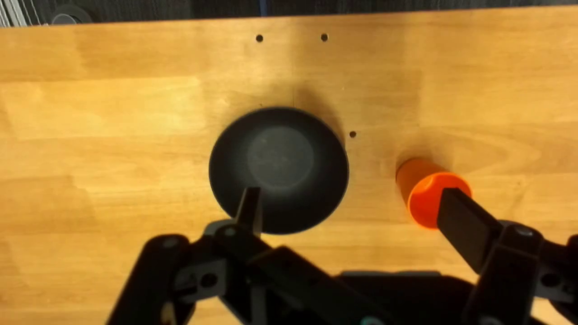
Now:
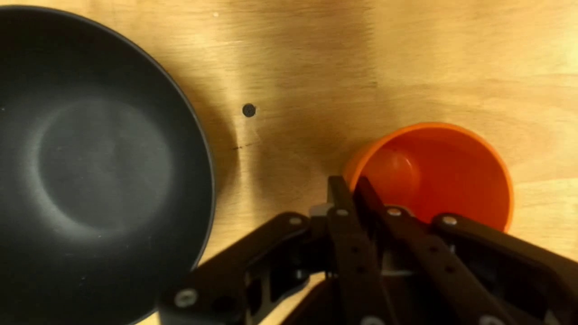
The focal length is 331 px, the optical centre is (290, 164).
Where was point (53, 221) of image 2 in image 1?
[253, 183]
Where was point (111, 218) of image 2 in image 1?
[280, 183]
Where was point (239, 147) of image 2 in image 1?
[346, 151]
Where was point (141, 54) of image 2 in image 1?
[328, 128]
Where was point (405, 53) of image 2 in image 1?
[436, 110]
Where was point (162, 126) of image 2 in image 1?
[310, 141]
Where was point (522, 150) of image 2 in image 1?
[490, 160]
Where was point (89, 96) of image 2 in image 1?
[277, 126]
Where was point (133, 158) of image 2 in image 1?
[294, 155]
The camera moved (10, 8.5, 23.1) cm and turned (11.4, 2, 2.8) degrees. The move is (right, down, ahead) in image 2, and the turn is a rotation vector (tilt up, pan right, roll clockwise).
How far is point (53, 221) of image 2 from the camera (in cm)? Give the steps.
Match in image 1: (253, 183)
Lens distortion: small
With the camera's turn undone = (253, 183) rotated by (-11.4, -2, -2.8) degrees = (242, 253)
Shift in x = 242 - 53 = 189 px
Pixels from centre = 242 - 290 = -48 px
Depth = (focal length * move right - pixels from centre * move ahead) / shift = (331 * 10 - (-48) * 23.1) / 189 = (3310 - (-1108.8)) / 189 = 4418.8 / 189 = 23.4 cm
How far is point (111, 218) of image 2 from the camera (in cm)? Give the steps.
Match in image 1: (280, 183)
Lens distortion: small
With the camera's turn undone = (280, 183) rotated by (-11.4, -2, -2.8) degrees = (270, 252)
Shift in x = 270 - 111 = 159 px
Pixels from centre = 270 - 290 = -20 px
Depth = (focal length * move right - pixels from centre * move ahead) / shift = (331 * 10 - (-20) * 23.1) / 159 = (3310 - (-462)) / 159 = 3772 / 159 = 23.7 cm
